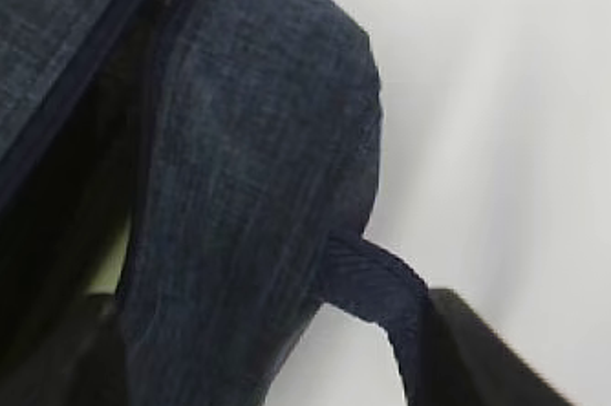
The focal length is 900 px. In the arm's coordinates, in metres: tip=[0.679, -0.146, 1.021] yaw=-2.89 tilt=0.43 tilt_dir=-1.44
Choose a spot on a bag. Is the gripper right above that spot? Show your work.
Bag: at (24, 55)
Spot straight below the gripper: (246, 296)
Error right in the image: about -0.039 m
Error up in the image: about 0.045 m
Image right, in the arm's axes = (cos(yaw), sin(yaw)) = (cos(-2.89), sin(-2.89)) = (-0.969, -0.249)
Image up, in the arm's axes = (-sin(yaw), cos(yaw)) = (0.249, -0.969)
Move = error right * image right + error up * image up = -0.039 * (-0.969, -0.249) + 0.045 * (0.249, -0.969) = (0.049, -0.034) m
New position = tip + move = (0.679, -0.146) + (0.049, -0.034) = (0.728, -0.180) m
Length of the move = sqrt(0.049^2 + (-0.034)^2) = 0.060 m
Lined up (within 0.02 m)? 0.060 >= 0.02, so no
